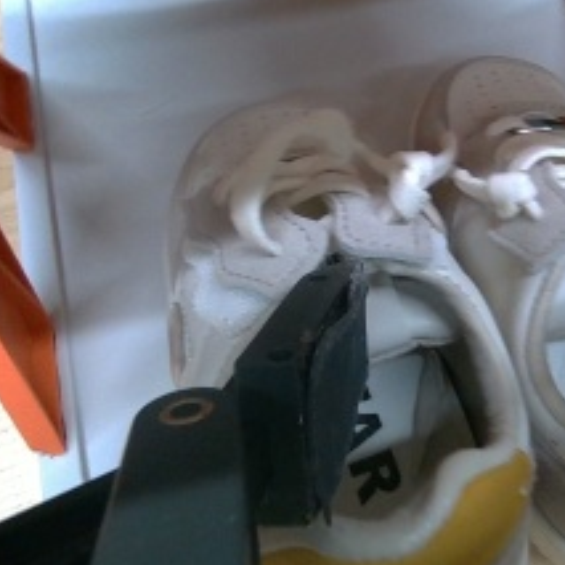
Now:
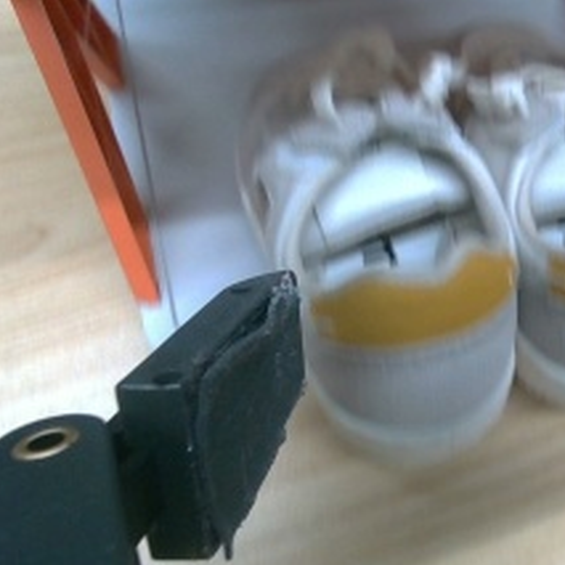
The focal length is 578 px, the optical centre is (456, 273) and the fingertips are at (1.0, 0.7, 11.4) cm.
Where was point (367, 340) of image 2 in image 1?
out of view
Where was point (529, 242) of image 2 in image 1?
[544, 405]
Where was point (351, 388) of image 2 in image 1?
out of view
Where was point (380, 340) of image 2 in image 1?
out of view
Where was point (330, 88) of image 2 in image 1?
[261, 202]
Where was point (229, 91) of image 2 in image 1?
[165, 146]
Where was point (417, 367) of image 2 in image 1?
out of view
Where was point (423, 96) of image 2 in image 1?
[393, 205]
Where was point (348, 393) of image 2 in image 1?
out of view
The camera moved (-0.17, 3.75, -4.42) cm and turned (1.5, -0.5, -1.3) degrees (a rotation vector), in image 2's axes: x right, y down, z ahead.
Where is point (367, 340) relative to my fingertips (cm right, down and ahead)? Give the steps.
In image 1: out of view, so can't triangulate
Depth by eye ~ 12.1 cm
Right of the camera = (x - centre x) * depth / focal length = (367 - 456) * 12.1 / 578 = -1.9 cm
Down from the camera = (y - centre y) * depth / focal length = (340 - 273) * 12.1 / 578 = 1.4 cm
From the fingertips = (right, down, depth) - fingertips = (-1.9, 1.4, 12.1) - (1.0, 0.7, 11.4) = (-2.9, 0.7, 0.7) cm
Is that point where the fingertips would close? maybe
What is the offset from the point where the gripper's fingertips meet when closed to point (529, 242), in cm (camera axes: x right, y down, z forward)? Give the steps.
In image 1: (544, 405)
Lens distortion: small
With the camera's turn undone = (544, 405) rotated by (-1.5, 0.5, 1.3) degrees = (547, 423)
Disparity in y = 423 - 242 = 181 px
Pixels from centre = 423 - 273 = 150 px
Depth = (focal length * move down - pixels from centre * move ahead) / disparity = (578 * 3.75 - 150 * (-4.42)) / 181 = (2167.5 - (-663)) / 181 = 2830.5 / 181 = 15.6 cm
Right of the camera = (x - centre x) * depth / focal length = (529 - 456) * 15.6 / 578 = 2.0 cm
Down from the camera = (y - centre y) * depth / focal length = (242 - 273) * 15.6 / 578 = -0.8 cm
From the fingertips = (right, down, depth) - fingertips = (2.0, -0.8, 15.6) - (1.0, 0.7, 11.4) = (1.0, -1.5, 4.2) cm
Is that point where the fingertips would close? no
